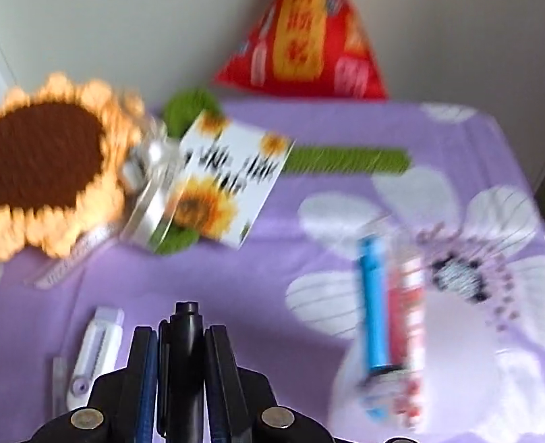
Going straight from the sunflower at (39,157) to the white translucent pouch at (446,363) covers 0.34 m.
The picture puts the blue pen at (374,309) at a depth of 0.17 m.
In camera coordinates, the black marker pen at (185,437) has a depth of 0.10 m.
Relative to the camera, the white translucent pouch at (446,363) sits at a depth of 0.26 m.
Out of the spot at (415,13) and the sunflower at (39,157), closest to the camera is the sunflower at (39,157).
Measured from the camera, the closer of the spot at (480,126) and the spot at (520,315) is the spot at (520,315).
